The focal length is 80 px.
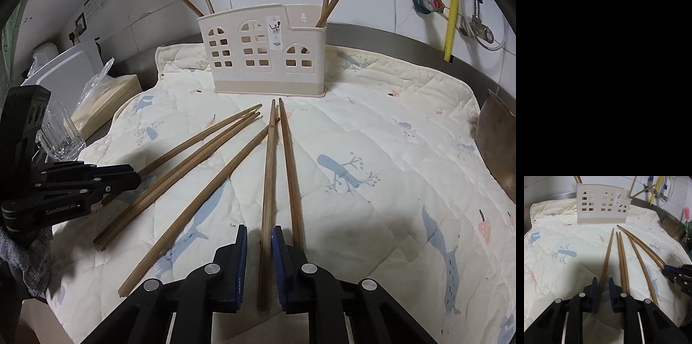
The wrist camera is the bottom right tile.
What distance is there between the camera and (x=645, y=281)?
0.14 m

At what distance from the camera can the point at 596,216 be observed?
234 millimetres

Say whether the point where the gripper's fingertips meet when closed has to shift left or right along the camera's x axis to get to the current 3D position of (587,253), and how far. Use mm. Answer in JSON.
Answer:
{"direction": "left", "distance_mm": 34}

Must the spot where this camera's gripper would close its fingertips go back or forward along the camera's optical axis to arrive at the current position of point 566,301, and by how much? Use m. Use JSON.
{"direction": "back", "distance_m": 0.061}

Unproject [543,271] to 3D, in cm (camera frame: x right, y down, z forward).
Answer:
(-12.4, 2.2, 11.7)

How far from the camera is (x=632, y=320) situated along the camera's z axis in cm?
4.6

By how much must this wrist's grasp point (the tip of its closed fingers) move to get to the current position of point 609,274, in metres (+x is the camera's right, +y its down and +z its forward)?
(0.011, -0.008, 0.012)

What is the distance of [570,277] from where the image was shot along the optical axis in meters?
0.12

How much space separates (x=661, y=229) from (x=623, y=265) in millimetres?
397

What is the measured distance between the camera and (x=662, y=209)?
41.8 cm

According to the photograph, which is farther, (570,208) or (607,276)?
(570,208)

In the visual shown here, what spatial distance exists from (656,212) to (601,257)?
0.58 m

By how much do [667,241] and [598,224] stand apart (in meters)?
0.31

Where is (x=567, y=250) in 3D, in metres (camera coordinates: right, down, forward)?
(-0.090, -0.021, 0.159)

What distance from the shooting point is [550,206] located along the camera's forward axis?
0.629 feet

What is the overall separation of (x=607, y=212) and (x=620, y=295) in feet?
0.83

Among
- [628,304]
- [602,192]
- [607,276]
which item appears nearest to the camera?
[628,304]

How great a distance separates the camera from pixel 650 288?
0.433 ft

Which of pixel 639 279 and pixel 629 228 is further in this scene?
pixel 629 228

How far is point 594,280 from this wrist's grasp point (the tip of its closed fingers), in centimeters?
2.8

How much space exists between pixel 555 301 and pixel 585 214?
24.9cm

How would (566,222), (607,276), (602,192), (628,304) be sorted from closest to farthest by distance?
1. (628,304)
2. (607,276)
3. (602,192)
4. (566,222)

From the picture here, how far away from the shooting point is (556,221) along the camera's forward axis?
22.5cm

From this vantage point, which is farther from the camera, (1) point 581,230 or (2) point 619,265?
(1) point 581,230

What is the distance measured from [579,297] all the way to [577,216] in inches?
9.63

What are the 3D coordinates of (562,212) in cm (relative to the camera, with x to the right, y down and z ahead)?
(-17.9, -19.3, 23.8)

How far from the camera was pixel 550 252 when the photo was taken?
148mm
